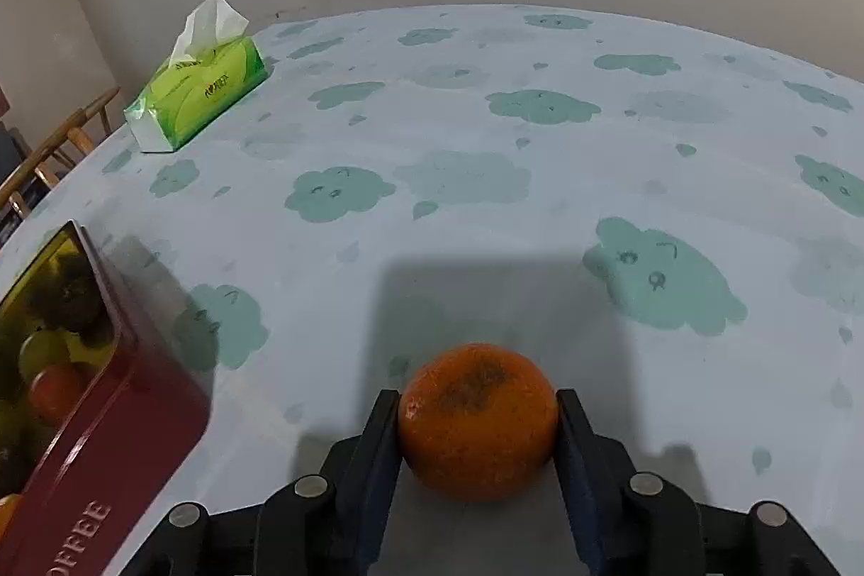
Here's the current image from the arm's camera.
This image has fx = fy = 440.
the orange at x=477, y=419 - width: 4cm.
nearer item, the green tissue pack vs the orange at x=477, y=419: The orange.
